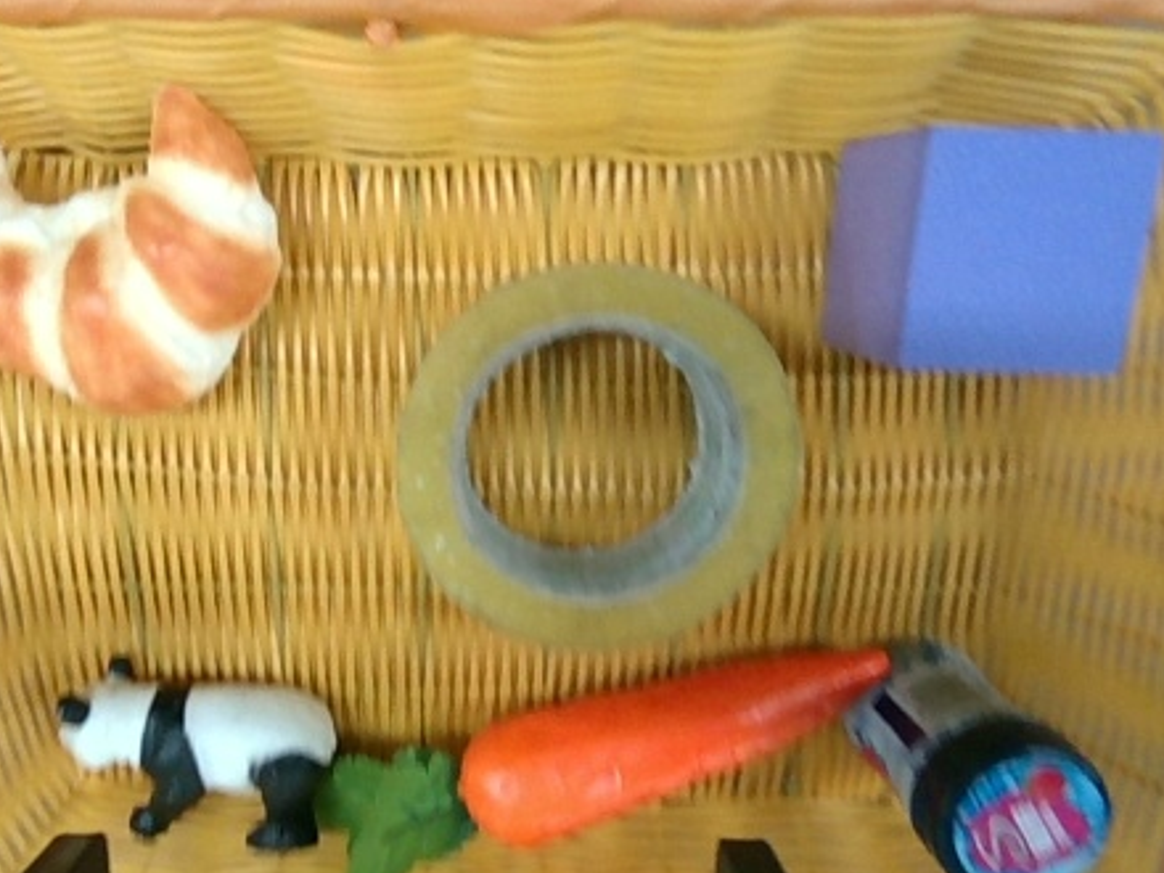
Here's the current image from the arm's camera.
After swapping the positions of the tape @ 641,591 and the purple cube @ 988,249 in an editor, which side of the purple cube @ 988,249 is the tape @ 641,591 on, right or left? Right
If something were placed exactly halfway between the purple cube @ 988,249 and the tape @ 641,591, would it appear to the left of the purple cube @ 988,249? Yes
